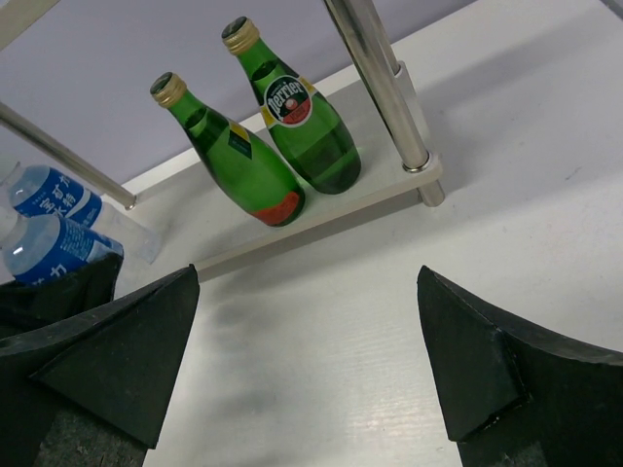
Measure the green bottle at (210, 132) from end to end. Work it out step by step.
Actual span ≈ 18.2 cm
Edge pixels: (157, 80), (295, 217)
Apparent span = √((295 - 157)² + (217 - 80)²) = 194 px
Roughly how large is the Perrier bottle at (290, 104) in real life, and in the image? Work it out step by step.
Actual span ≈ 18.2 cm
Edge pixels: (235, 21), (346, 189)
Apparent span = √((346 - 235)² + (189 - 21)²) = 201 px
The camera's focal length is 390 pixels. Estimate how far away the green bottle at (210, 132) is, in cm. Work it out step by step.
Depth = focal length × actual span / apparent span = 390 × 18.2 / 194 = 36.6 cm
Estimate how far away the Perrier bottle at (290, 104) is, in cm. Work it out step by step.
Depth = focal length × actual span / apparent span = 390 × 18.2 / 201 = 35.3 cm
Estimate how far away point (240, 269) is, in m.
0.519
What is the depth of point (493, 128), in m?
0.430
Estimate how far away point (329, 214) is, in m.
0.404
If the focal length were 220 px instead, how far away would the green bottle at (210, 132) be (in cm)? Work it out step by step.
Depth = focal length × actual span / apparent span = 220 × 18.2 / 194 = 20.6 cm
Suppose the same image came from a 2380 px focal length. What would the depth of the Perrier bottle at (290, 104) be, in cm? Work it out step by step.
Depth = focal length × actual span / apparent span = 2380 × 18.2 / 201 = 215.5 cm
